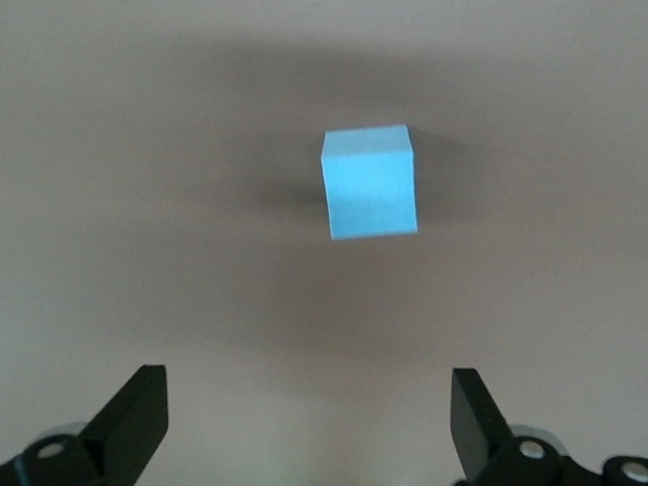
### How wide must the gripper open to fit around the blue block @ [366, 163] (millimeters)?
57 mm

